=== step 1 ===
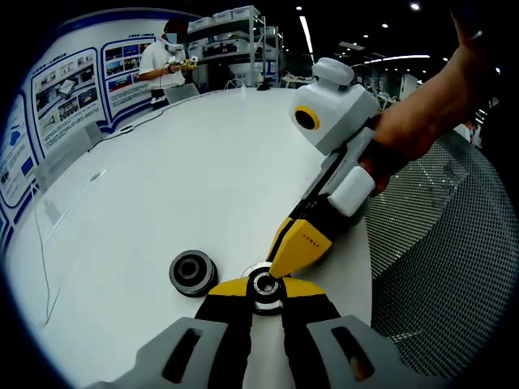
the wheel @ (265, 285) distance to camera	12.2cm
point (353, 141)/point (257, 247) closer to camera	point (353, 141)
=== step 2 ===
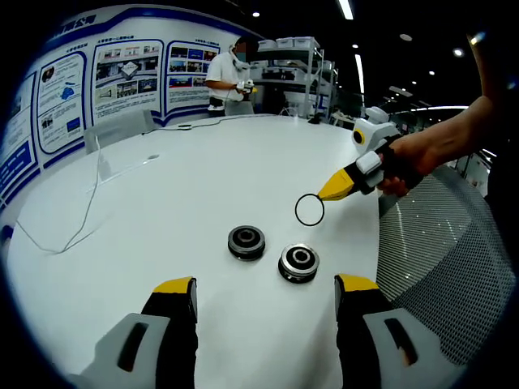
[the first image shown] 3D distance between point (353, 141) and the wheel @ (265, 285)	13.4cm
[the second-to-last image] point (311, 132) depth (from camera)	15.2cm
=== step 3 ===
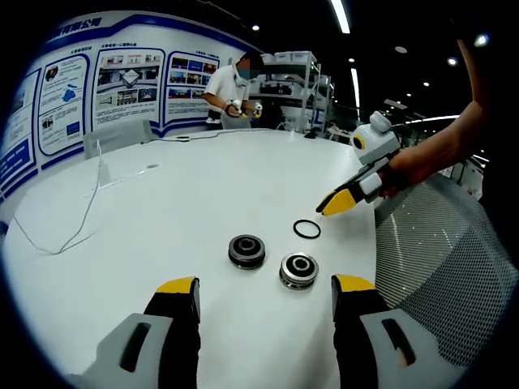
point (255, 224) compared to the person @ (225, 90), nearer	point (255, 224)
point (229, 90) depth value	132.1cm
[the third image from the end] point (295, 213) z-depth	16.1cm
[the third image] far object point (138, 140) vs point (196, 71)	point (196, 71)
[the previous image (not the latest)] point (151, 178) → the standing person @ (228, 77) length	137.6cm
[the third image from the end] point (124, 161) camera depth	33.5cm
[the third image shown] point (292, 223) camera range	27.0cm
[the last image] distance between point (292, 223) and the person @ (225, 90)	150.6cm
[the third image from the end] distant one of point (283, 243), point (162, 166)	point (162, 166)
